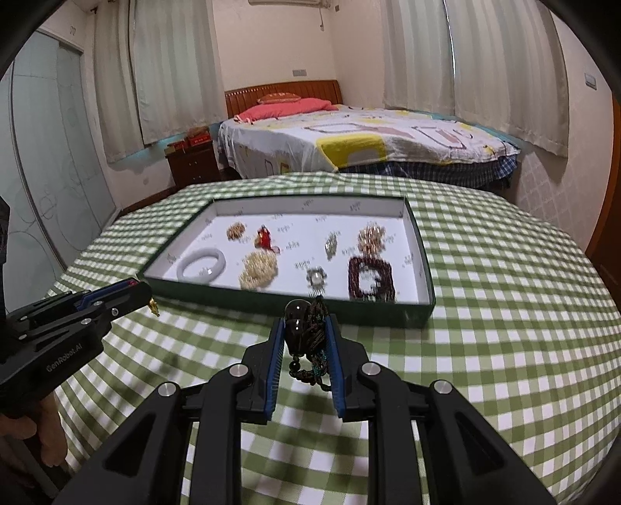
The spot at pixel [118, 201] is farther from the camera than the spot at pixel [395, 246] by 169.8 centimetres.
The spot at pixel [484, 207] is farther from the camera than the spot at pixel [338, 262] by 7.1 centimetres.
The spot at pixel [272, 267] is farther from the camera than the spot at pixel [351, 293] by 3.5 centimetres.
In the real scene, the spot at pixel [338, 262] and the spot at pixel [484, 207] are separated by 33.4 centimetres, point to point.
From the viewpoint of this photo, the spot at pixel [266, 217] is 38.3 centimetres away.
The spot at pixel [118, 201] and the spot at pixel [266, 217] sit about 262.2 centimetres from each other.
